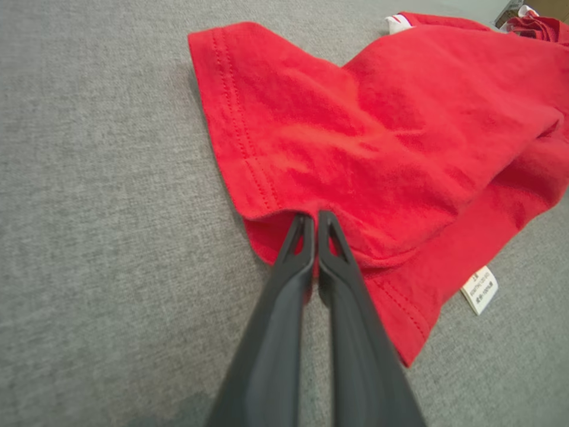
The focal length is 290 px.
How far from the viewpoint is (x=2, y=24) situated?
0.140m

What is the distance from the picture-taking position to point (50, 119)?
12.2cm

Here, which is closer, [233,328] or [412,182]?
[233,328]

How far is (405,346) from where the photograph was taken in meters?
0.115

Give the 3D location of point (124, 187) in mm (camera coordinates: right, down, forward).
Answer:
(-61, -10, 116)

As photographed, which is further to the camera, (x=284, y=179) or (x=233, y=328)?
(x=284, y=179)

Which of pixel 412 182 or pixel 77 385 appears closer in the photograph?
pixel 77 385

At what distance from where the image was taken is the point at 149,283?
3.98 inches

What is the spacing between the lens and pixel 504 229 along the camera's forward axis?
16.6 cm

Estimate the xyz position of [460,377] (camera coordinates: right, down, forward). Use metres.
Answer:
(0.079, 0.073, 0.118)

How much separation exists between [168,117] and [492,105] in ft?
0.582

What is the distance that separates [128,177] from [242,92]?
7.3cm

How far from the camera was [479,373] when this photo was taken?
122mm

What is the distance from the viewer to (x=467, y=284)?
0.141 m

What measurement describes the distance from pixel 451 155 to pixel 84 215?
168 mm

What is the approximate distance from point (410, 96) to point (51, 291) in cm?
17.7

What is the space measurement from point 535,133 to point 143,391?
0.228 meters

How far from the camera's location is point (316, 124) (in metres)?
0.152

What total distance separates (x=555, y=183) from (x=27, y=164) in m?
0.273

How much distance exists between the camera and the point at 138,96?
5.52 inches

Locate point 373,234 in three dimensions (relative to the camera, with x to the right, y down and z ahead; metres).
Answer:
(0.040, 0.009, 0.128)
